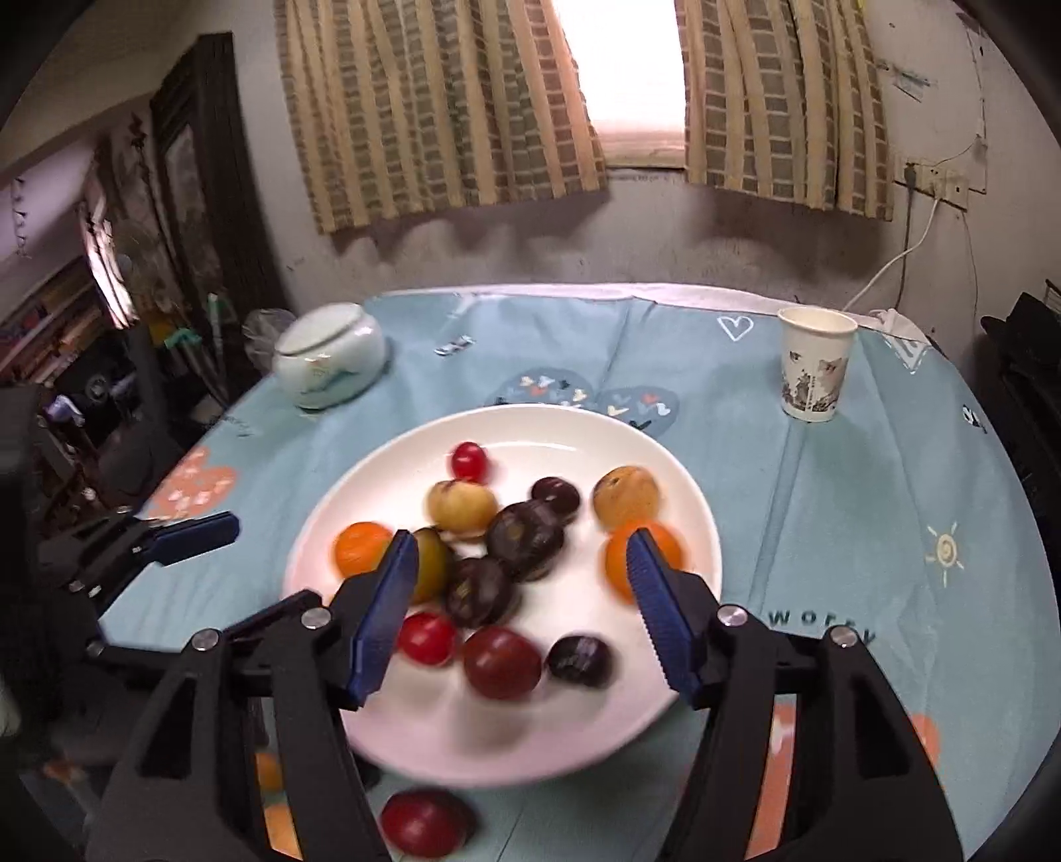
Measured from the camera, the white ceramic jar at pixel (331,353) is 38.5cm away.
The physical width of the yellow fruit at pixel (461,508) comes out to 4.1cm.
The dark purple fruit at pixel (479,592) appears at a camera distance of 19.6cm.
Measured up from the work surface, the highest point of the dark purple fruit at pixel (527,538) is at 3.2cm.
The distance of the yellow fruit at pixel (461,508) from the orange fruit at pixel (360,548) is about 6.3cm.
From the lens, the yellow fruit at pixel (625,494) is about 21.9cm away.
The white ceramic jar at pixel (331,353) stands 7.9cm high.
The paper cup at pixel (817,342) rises 8.0cm from the work surface.
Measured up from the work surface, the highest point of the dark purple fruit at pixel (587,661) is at 2.7cm.
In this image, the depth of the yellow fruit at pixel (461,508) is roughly 22.8cm.
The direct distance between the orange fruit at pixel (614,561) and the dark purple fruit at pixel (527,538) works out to 5.0cm.
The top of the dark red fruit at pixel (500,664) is 4.2cm above the work surface.
